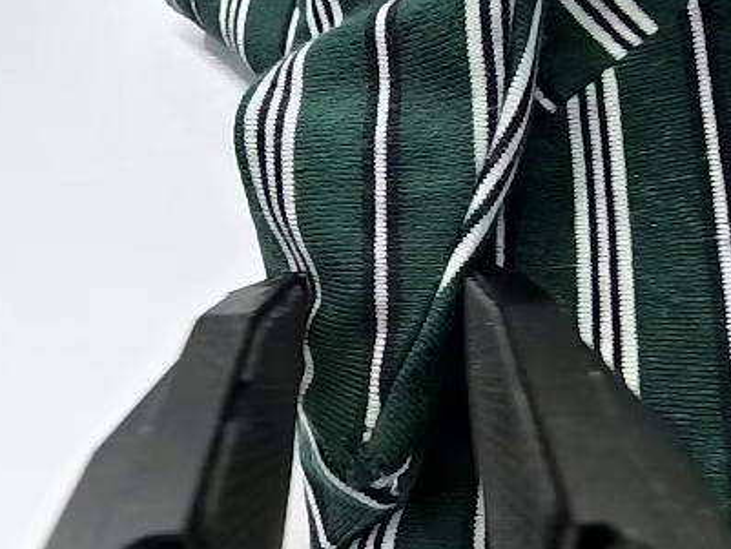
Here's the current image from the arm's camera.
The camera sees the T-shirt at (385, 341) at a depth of 0.10 m.
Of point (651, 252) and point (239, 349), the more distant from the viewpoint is point (651, 252).
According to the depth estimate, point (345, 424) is 0.10 m from the camera.
